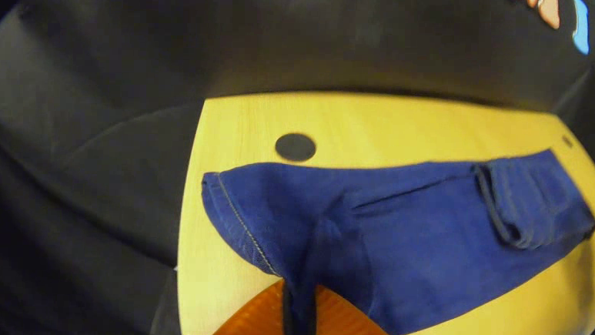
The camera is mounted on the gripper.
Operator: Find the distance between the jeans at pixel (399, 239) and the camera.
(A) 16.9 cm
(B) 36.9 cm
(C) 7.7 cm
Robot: A
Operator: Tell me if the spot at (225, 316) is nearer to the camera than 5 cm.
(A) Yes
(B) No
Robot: B
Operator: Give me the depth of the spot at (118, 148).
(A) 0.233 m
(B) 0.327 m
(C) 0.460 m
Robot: B
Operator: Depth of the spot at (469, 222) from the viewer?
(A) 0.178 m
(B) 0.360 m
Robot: A
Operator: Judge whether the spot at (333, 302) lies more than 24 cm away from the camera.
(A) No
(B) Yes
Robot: A
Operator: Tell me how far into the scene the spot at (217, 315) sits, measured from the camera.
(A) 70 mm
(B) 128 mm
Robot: B
